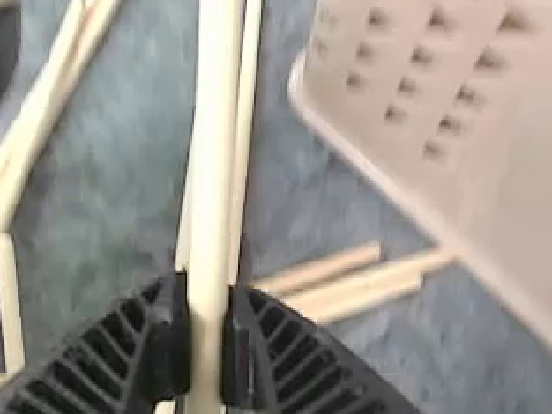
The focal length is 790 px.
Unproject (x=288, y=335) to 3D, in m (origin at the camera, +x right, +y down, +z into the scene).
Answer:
(0.002, 0.019, 0.121)

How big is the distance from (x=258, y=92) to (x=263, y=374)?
18.3 cm

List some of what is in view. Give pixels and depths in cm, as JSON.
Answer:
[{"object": "chopstick", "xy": [214, 71], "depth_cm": 13.4}]

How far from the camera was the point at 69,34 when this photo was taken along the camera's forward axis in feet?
0.924

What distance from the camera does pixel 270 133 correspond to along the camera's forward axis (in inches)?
10.88

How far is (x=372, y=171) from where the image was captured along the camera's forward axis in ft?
0.886

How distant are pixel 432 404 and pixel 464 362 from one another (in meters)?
0.017

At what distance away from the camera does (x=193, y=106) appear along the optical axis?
0.909ft

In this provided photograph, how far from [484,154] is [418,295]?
0.196 ft

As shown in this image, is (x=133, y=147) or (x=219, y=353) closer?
(x=219, y=353)

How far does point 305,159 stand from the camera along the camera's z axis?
0.898 ft

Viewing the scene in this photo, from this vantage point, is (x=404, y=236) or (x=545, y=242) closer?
(x=545, y=242)

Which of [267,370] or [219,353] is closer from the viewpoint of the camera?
[267,370]

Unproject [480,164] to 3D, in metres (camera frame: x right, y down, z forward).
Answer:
(0.057, -0.012, 0.224)

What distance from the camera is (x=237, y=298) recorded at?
0.423 ft

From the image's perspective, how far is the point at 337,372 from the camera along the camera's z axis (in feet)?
0.362

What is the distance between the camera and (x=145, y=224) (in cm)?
26.1

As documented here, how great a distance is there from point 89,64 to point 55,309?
88 millimetres
